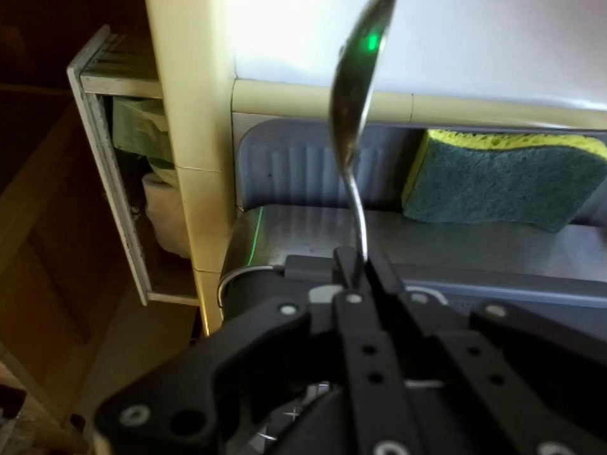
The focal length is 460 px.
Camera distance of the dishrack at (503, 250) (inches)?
13.3 inches

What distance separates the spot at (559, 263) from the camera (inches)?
13.1 inches

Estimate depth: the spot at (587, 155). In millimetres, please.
299 millimetres

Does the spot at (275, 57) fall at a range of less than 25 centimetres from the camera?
No

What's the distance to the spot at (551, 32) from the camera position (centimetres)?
35.1 centimetres

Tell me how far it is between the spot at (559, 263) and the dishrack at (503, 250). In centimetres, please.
3.7 centimetres

